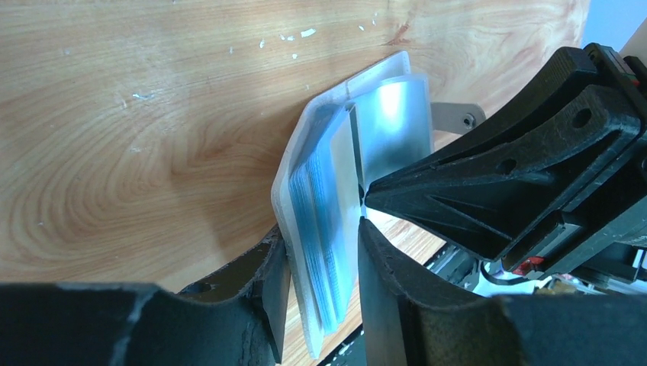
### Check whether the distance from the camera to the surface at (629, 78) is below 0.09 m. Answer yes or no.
no

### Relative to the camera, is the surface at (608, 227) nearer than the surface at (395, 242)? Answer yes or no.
yes

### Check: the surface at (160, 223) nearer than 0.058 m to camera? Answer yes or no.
no

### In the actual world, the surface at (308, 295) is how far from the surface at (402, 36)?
about 0.162 m

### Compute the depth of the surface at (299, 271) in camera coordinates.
about 0.130 m

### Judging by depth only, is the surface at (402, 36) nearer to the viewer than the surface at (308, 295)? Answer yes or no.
no

